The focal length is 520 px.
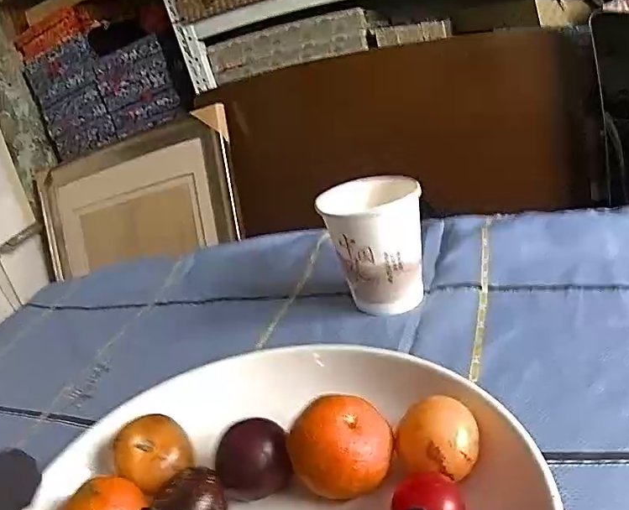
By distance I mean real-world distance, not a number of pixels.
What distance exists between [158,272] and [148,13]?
1175 millimetres

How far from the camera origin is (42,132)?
149.6 cm

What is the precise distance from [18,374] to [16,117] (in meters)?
1.302

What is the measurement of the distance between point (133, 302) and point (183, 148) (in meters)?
0.827

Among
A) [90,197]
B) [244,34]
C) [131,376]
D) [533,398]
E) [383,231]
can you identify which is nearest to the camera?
[533,398]

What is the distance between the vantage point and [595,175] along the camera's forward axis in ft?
3.316

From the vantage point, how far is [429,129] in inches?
43.69

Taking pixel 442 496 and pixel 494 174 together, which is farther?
pixel 494 174

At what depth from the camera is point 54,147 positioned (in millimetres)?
1534

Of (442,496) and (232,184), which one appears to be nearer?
(442,496)

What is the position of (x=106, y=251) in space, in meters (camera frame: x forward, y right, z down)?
(1.387, -0.584, -0.031)

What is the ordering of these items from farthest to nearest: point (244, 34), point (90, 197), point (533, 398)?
point (90, 197) > point (244, 34) > point (533, 398)

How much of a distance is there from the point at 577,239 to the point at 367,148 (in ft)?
2.664

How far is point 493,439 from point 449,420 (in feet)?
0.070

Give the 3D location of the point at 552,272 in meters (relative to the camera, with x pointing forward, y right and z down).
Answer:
(0.366, 0.181, 0.005)

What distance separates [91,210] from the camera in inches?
54.14

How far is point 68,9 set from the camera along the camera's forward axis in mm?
1332

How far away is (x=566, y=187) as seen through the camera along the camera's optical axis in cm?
104.7

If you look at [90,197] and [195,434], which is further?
[90,197]

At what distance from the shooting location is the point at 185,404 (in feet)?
0.911

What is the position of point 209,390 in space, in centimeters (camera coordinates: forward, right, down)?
(28.2, -6.0, 7.6)

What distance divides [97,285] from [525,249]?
46.0 centimetres

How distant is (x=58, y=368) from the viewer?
419 mm
